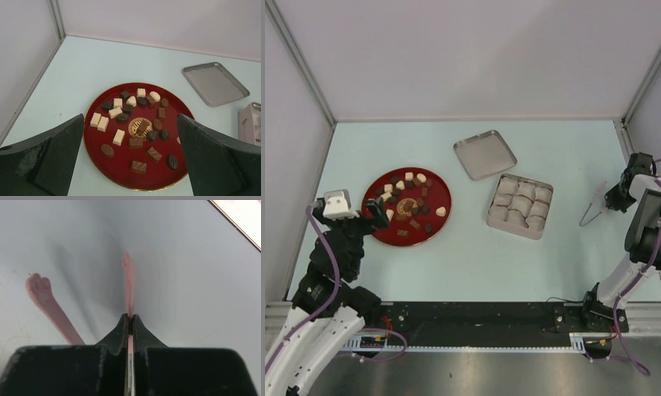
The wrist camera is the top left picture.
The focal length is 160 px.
Prompt: Lateral offset direction of the round red plate at column 118, row 167 relative to the TCP: left or right?
Response: left

Prompt: What forward advance puts the fingertips level with the round red plate at column 118, row 167 in centimetres? Round it. Leave out the unit.
Response: 3

Prompt: Is the gripper going to be short of the chocolate at column 136, row 142 even after moving 14 centimetres in the direction it points? Reply YES or NO.
Response: NO

Prompt: Does the chocolate at column 136, row 142 lie left or right of the jaws?
Response: right

